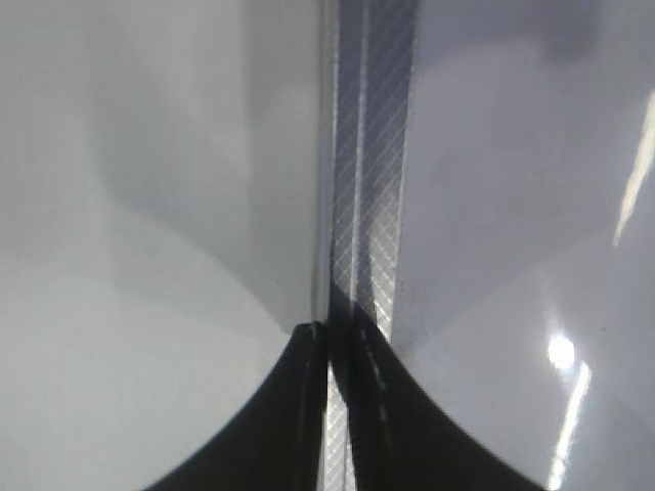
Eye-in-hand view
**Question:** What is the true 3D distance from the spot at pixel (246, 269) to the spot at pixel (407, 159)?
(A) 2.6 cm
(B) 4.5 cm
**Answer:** B

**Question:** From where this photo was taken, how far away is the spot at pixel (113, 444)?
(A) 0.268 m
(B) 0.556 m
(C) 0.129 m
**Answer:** C

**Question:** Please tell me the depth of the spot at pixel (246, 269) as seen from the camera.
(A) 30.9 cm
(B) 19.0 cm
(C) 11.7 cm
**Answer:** C

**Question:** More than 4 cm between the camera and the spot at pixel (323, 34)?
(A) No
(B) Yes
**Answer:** B

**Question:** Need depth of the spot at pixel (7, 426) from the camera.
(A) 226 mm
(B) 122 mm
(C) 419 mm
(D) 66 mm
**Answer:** B

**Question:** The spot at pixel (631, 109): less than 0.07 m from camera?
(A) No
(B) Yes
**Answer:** A

